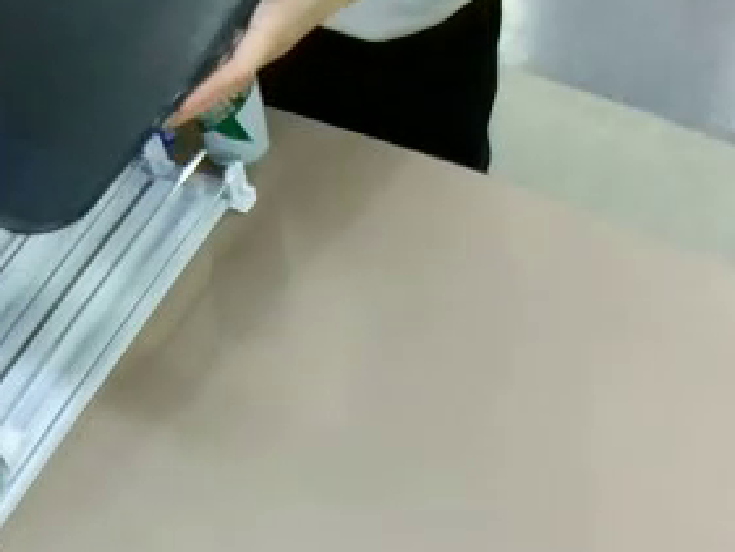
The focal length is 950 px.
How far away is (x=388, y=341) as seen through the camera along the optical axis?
64.2 cm

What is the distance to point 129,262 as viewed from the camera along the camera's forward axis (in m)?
0.688

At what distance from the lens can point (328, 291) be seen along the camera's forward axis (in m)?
0.667

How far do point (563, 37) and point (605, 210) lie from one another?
524 mm

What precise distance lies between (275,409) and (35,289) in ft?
0.704

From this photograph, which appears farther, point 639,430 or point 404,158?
point 404,158

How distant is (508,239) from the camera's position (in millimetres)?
686

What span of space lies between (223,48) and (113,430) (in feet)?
0.858

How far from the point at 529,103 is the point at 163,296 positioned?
4.942ft

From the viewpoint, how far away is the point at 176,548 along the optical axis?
22.13 inches

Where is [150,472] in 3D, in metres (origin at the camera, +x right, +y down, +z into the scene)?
(-0.139, 0.127, 0.593)

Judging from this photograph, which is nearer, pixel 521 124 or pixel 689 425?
pixel 689 425

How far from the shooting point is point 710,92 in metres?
2.042

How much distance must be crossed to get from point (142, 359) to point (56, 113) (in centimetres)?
20.0

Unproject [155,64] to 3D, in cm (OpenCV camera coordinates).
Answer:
(-11.9, -12.4, 53.0)

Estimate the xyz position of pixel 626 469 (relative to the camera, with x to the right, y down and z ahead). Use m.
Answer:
(0.167, 0.119, 0.580)

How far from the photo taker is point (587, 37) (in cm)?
216.0

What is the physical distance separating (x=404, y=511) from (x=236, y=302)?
0.196 meters

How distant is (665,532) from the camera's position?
1.817ft

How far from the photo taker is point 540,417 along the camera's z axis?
60.4cm

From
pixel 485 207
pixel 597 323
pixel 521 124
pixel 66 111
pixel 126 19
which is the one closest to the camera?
pixel 66 111

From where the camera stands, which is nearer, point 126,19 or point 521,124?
point 126,19

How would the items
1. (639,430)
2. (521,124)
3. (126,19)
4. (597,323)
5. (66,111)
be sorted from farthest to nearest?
(521,124) > (597,323) > (639,430) > (126,19) > (66,111)
